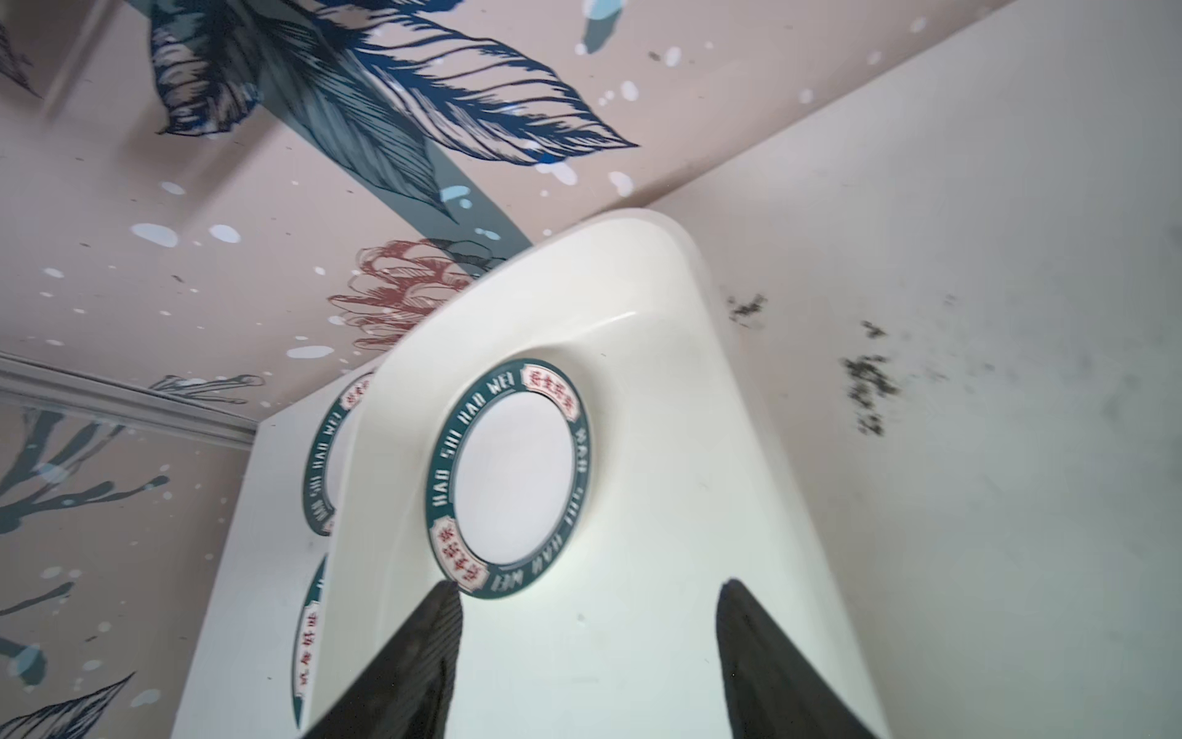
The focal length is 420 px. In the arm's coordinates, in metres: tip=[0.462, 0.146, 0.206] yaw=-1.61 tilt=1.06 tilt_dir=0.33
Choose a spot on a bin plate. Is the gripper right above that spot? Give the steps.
Bin plate: pixel (508, 479)
Where the gripper would land: (767, 604)
Gap right in the picture ≈ -0.188 m
Gap up in the picture ≈ 0.084 m
Picture right, in the arm's axes = (cos(yaw), sin(yaw)) = (cos(-1.61), sin(-1.61)) = (-0.039, -0.999)
Picture up, in the arm's axes = (-sin(yaw), cos(yaw)) = (0.999, -0.039)
Move = gap right · picture right + gap up · picture up = -0.188 · (-0.039, -0.999) + 0.084 · (0.999, -0.039) = (0.091, 0.185) m
Target = tip + move = (0.462, 0.146) + (0.091, 0.185) = (0.553, 0.331) m
Length of the move = √(0.091² + 0.185²) = 0.206 m
Lined up (within 0.02 m)? 0.206 ≥ 0.02, so no
